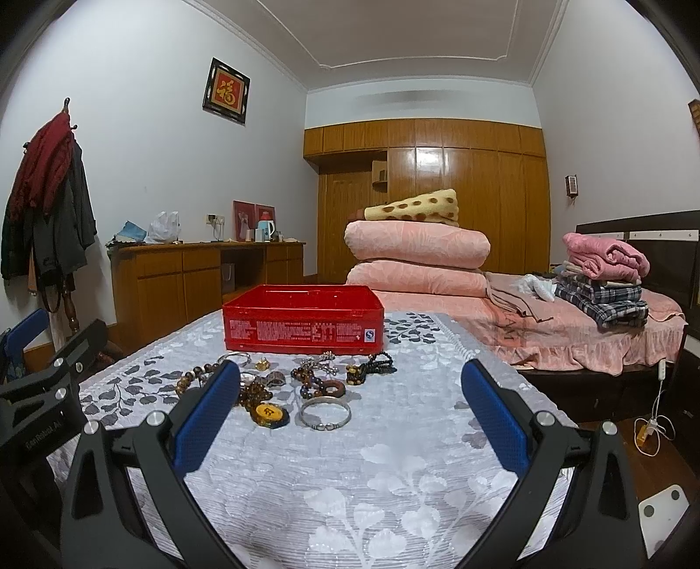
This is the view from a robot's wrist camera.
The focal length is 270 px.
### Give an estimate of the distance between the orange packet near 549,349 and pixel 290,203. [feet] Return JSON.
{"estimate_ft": null}

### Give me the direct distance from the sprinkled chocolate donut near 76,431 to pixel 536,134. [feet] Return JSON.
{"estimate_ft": null}

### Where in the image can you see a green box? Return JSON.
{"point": null}

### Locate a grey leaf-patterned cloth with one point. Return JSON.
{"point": [394, 460]}

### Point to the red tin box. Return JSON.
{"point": [302, 317]}

